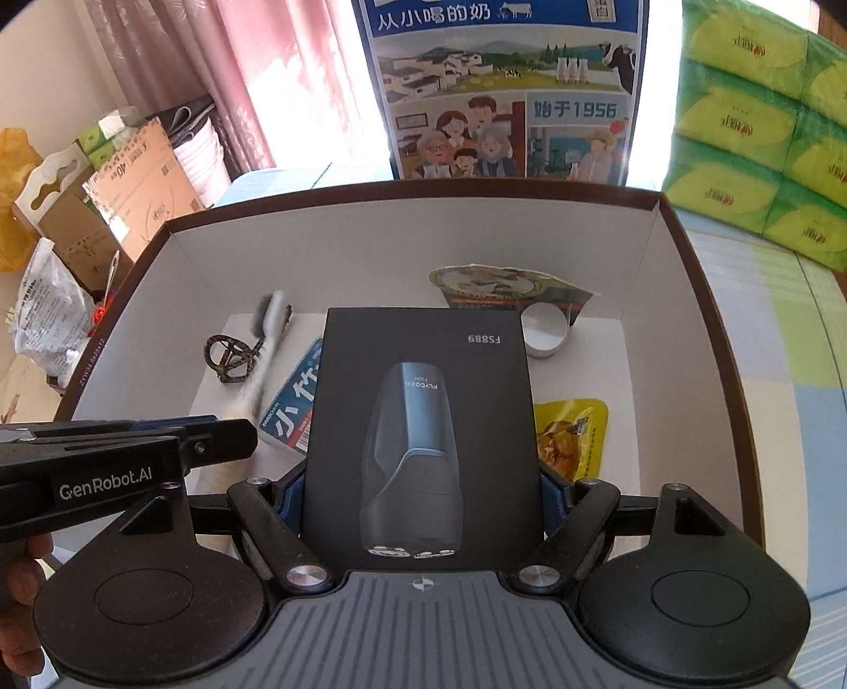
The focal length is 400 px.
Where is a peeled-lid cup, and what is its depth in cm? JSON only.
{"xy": [539, 329], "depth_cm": 23.9}
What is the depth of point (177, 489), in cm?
7.8
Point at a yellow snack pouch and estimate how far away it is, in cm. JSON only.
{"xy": [572, 434], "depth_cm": 21.5}
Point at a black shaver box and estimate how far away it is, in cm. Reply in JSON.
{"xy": [423, 414], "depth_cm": 11.9}
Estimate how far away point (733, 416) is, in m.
0.12
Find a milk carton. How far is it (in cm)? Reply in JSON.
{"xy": [503, 95], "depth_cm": 25.2}
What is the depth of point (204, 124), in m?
0.98
